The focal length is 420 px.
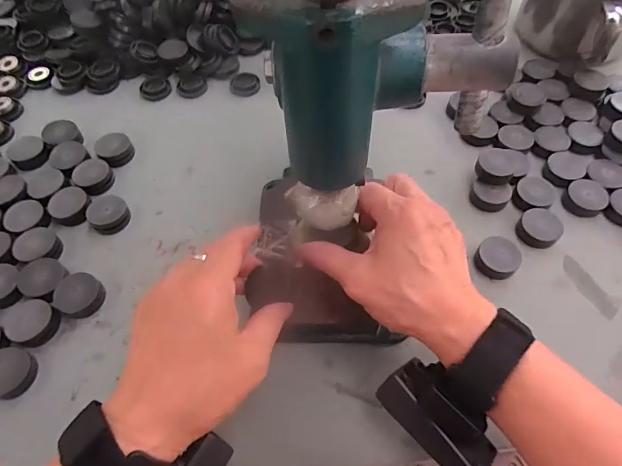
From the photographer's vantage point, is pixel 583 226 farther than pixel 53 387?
Yes

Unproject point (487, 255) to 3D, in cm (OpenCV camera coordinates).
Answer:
(14.2, 1.8, 33.5)

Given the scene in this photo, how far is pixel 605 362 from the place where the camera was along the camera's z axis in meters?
0.30

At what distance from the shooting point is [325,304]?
29.6 cm

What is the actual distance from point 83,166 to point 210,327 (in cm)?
26.6

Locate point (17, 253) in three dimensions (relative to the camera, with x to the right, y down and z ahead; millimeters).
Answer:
(-240, 16, 342)

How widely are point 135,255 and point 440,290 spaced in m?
0.25

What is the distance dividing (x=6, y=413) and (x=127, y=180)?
207mm

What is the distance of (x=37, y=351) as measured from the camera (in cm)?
30.9

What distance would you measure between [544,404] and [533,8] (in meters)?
0.47

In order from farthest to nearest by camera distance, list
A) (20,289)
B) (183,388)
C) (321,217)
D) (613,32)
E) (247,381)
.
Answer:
(613,32) > (20,289) > (321,217) > (247,381) > (183,388)

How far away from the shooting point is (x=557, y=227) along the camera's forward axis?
1.142 ft

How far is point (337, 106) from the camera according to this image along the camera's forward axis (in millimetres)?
192

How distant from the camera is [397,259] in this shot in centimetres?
23.9

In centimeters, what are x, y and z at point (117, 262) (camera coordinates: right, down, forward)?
(-16.3, 2.5, 35.2)

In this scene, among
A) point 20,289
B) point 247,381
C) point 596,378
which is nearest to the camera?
point 247,381

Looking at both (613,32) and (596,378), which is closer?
(596,378)

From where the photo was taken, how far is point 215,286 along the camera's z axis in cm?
21.9

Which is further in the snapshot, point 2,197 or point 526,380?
point 2,197

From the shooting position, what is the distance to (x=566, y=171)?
380 millimetres

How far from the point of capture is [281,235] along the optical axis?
32.5cm

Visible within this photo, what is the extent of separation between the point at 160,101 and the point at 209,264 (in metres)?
0.30

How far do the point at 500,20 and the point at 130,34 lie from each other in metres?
0.44
